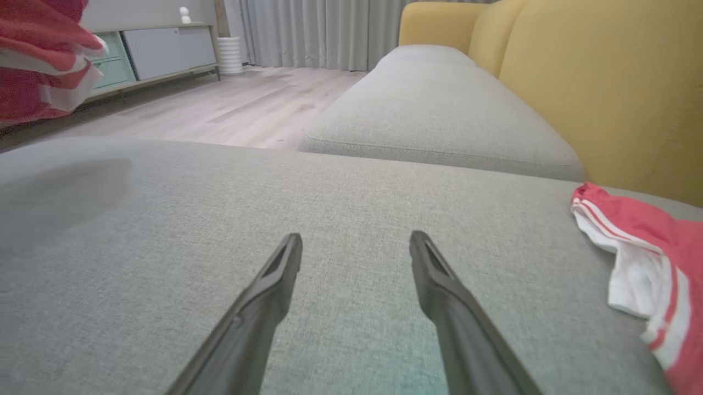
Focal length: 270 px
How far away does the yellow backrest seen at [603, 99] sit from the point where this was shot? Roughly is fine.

Depth: 19in.

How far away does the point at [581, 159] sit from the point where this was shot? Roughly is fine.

Depth: 21in.

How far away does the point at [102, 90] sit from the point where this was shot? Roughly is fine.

Depth: 67in.

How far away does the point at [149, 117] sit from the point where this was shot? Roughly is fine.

Depth: 68in.

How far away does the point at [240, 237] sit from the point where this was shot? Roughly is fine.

Depth: 8in.

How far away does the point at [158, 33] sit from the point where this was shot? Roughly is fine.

Depth: 77in.

